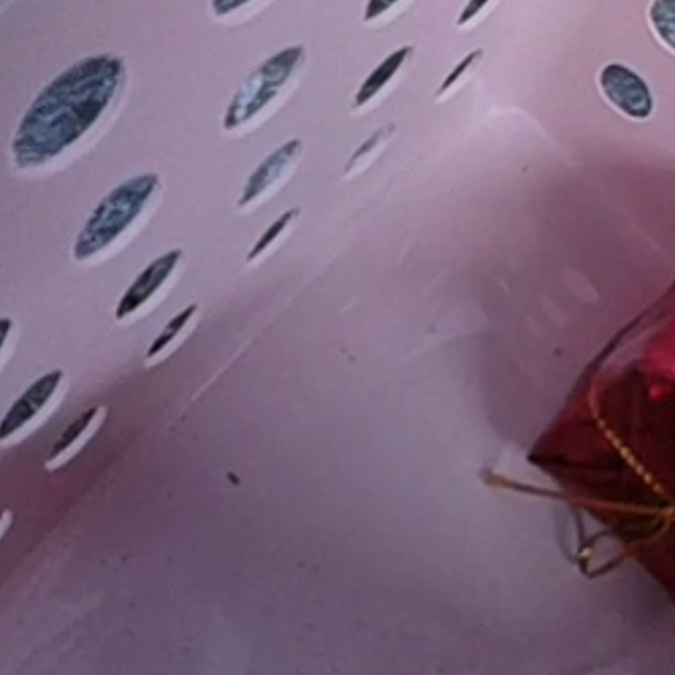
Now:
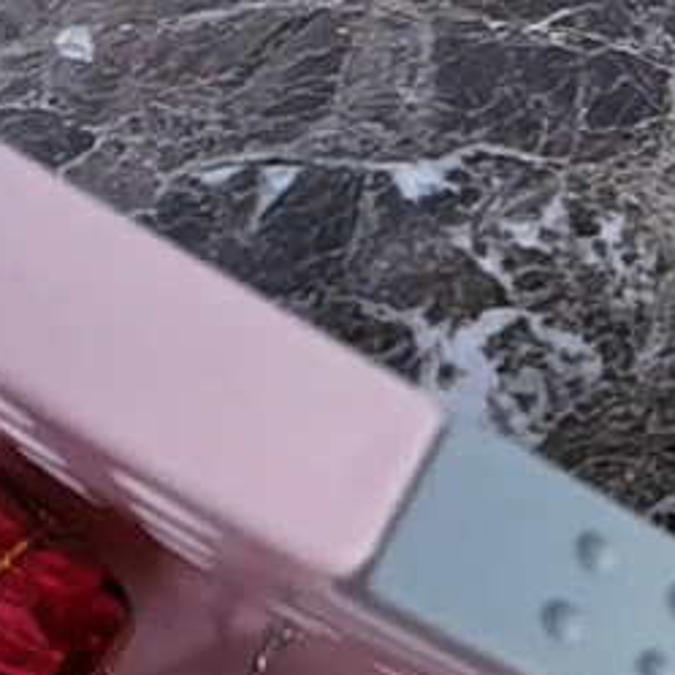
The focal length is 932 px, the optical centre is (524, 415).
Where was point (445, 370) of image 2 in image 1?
out of view
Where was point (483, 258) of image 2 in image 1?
out of view
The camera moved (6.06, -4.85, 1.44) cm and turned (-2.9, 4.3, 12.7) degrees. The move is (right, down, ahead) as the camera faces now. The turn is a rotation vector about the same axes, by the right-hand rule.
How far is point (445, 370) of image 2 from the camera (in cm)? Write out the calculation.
In image 1: out of view, so can't triangulate
Estimated depth ≈ 13.8 cm
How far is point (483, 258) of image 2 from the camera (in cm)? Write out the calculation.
In image 1: out of view, so can't triangulate
Estimated depth ≈ 14.3 cm
